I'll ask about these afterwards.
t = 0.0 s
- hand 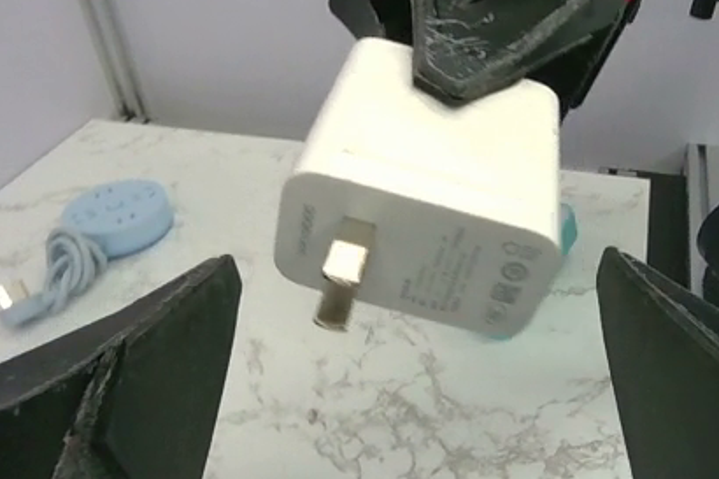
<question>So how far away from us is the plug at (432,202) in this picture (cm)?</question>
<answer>12.9 cm</answer>
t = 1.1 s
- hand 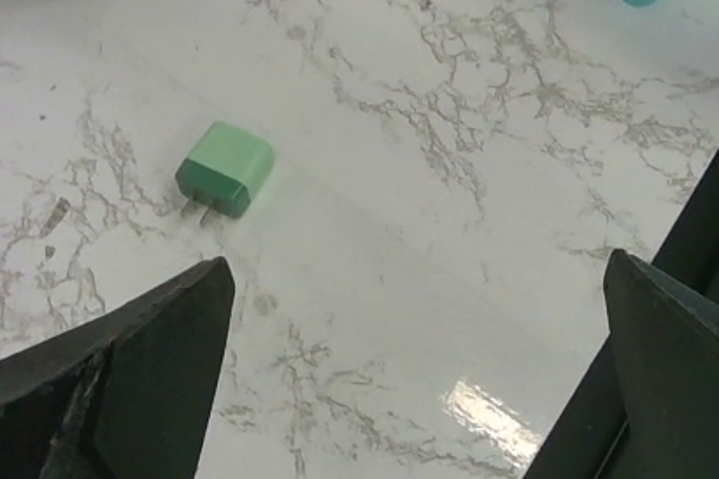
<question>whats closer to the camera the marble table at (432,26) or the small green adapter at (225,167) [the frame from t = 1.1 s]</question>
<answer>the small green adapter</answer>
